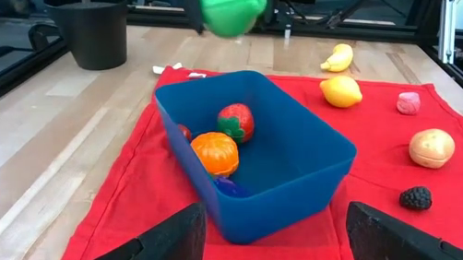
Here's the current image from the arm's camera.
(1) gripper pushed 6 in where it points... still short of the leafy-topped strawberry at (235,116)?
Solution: yes
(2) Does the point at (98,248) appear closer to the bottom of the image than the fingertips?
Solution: yes
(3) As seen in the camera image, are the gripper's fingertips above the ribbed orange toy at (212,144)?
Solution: no
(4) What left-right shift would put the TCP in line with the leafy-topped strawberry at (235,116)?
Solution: left 0.9 in
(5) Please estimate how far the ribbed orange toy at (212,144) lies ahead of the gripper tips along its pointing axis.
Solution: about 7.0 in
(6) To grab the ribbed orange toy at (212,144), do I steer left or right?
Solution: left
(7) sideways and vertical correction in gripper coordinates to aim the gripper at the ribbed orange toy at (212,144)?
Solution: left 1.7 in, down 0.9 in
